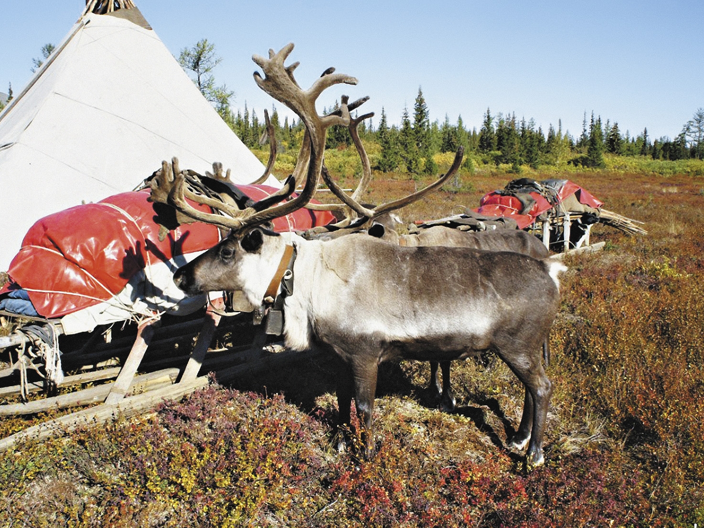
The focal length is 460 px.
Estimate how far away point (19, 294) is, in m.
4.785
